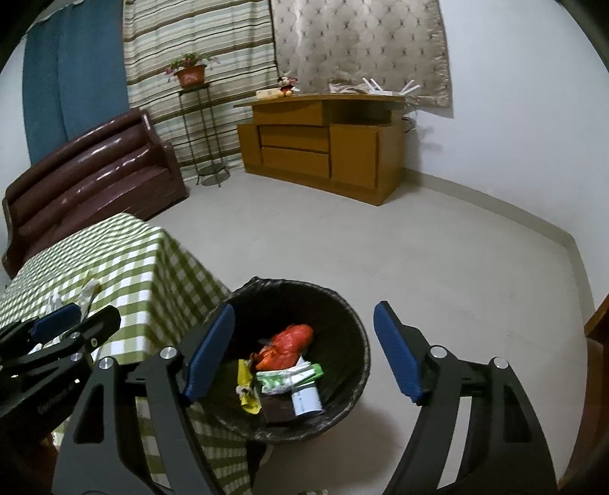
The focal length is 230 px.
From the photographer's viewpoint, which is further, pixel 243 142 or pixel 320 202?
pixel 243 142

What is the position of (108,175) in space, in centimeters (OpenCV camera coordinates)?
(-164.9, -60.1, 139.2)

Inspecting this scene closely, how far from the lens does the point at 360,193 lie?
4.473ft

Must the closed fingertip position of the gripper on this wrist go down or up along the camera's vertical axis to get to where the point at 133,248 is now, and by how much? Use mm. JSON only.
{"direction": "up", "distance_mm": 35}

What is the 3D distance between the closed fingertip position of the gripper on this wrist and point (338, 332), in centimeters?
17.7

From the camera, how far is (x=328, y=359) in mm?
284

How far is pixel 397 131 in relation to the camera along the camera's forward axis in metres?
1.212

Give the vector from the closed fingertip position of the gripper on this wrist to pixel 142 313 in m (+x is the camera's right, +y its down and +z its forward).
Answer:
(-0.136, 0.019, 0.027)

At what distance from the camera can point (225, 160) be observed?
2.011 metres

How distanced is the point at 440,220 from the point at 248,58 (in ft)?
6.726

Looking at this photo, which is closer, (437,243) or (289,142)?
(437,243)

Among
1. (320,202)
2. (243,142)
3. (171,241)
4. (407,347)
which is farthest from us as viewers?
(243,142)

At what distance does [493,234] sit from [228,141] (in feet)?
7.186

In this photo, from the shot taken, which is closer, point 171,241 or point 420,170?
point 171,241

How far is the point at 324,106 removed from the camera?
1.139 metres

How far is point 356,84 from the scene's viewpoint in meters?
1.331

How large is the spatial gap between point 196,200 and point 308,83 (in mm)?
1310

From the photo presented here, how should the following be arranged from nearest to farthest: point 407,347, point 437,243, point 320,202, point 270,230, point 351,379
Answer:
point 407,347, point 351,379, point 437,243, point 270,230, point 320,202

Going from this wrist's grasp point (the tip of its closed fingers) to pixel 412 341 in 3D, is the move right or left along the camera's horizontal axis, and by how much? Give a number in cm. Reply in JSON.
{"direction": "right", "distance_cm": 4.0}

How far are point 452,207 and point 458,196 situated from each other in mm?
170

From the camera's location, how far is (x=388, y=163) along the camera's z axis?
4.078ft

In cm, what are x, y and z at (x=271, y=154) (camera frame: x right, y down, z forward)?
(-24.5, -68.9, 165.4)

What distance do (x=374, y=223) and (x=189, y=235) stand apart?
1077mm

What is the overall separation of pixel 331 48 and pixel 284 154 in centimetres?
91.9

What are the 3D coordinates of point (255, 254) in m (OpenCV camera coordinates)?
(-0.238, 0.032, 1.117)

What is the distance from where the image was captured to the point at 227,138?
1907 millimetres

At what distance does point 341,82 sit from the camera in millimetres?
1385
